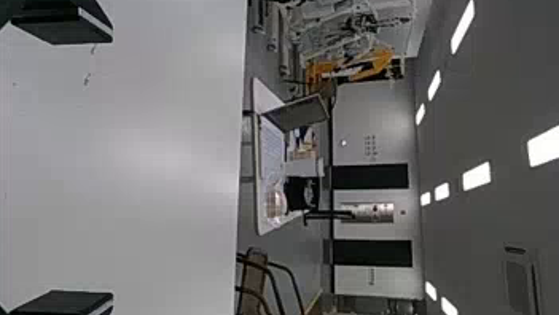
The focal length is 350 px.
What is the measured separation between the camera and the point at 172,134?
1.606 ft

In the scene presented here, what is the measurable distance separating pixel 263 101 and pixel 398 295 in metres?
10.271

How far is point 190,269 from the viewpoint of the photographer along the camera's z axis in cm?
52.0

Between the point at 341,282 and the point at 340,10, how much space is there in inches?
324.67

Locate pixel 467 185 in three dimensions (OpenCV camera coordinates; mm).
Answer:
(3053, 455, 5586)

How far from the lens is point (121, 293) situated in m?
0.370

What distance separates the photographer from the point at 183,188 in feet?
1.687

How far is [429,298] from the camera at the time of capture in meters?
9.408

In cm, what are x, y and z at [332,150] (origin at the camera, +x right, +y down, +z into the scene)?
(168.7, -22.7, 1115.1)

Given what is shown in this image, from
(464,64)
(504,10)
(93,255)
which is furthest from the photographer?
(464,64)

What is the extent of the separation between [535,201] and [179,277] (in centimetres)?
398.5

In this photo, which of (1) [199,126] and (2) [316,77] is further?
(2) [316,77]

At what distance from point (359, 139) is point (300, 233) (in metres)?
4.903

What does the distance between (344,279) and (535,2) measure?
8.920 m

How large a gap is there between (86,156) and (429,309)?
423.44 inches

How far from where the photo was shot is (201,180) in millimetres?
571

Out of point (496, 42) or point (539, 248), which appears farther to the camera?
point (496, 42)

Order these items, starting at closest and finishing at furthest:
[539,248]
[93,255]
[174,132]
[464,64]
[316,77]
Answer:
1. [93,255]
2. [174,132]
3. [539,248]
4. [464,64]
5. [316,77]

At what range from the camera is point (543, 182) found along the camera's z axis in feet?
10.635

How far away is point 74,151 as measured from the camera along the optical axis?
0.316m

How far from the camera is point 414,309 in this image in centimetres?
984.0

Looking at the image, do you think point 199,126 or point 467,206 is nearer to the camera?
point 199,126

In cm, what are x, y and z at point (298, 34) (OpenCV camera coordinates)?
(28.6, -185.5, 523.3)
